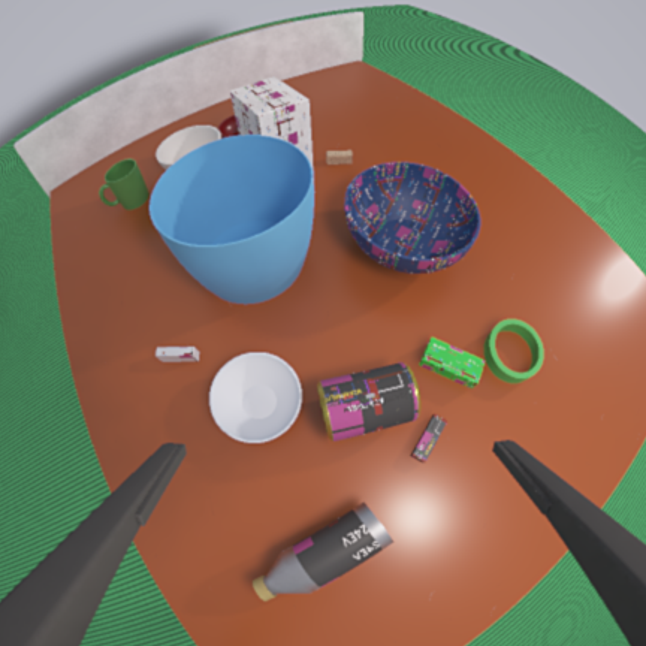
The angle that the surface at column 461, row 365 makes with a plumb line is 89 degrees.
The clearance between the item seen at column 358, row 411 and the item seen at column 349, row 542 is 79 mm.
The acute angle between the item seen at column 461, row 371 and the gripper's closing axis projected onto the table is 27 degrees.
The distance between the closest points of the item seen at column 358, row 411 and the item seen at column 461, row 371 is 33 mm.
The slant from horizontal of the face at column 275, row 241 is 88 degrees.
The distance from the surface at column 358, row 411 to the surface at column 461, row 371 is 161 mm.
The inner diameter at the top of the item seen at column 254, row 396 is 112 mm.
